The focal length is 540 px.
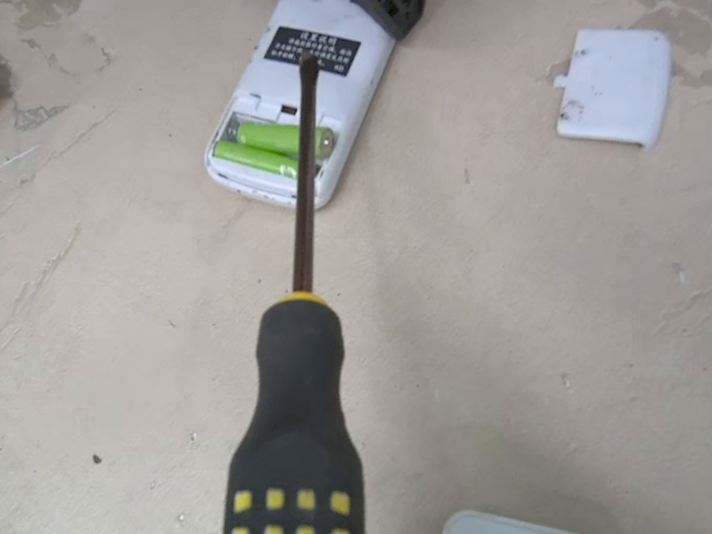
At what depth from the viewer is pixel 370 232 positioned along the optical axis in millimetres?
212

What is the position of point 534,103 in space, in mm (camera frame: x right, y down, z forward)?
(69, -59, 230)

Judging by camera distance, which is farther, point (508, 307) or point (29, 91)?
point (29, 91)

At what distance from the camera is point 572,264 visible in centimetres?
20.2

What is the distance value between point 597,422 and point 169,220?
0.566ft

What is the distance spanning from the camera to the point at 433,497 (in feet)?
0.565

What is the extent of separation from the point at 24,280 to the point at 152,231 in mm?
59

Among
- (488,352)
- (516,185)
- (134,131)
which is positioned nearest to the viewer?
(488,352)

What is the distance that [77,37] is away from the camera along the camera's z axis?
0.881 feet

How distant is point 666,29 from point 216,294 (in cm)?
20.4

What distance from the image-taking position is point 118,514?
0.572 ft

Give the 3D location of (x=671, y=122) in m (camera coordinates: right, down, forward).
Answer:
(0.115, -0.049, 0.222)

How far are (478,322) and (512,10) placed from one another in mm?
134

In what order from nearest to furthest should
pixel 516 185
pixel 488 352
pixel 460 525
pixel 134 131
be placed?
pixel 460 525 < pixel 488 352 < pixel 516 185 < pixel 134 131

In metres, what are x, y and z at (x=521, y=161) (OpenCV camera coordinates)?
(0.061, -0.036, 0.220)

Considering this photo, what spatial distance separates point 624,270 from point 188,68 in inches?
7.88

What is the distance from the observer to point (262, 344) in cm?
10.1

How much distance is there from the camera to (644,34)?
0.231 meters

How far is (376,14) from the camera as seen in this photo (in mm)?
206

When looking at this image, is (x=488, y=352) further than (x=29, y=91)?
No

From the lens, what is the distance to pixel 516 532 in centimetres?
15.3

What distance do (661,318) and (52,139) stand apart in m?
0.260

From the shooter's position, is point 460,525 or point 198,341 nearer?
point 460,525
